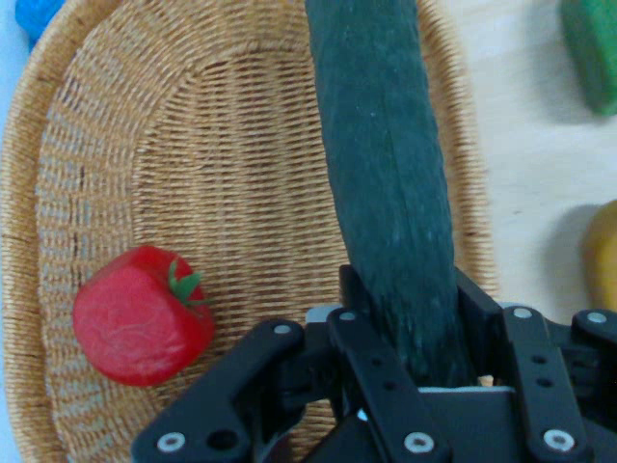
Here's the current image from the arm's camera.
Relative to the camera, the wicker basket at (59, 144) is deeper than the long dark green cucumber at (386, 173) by 8.2 inches.
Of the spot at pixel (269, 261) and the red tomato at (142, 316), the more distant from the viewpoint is the spot at pixel (269, 261).
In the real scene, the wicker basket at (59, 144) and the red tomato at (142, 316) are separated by 5.4 inches, point to point.
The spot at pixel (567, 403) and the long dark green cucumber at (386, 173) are 3.1 inches apart.
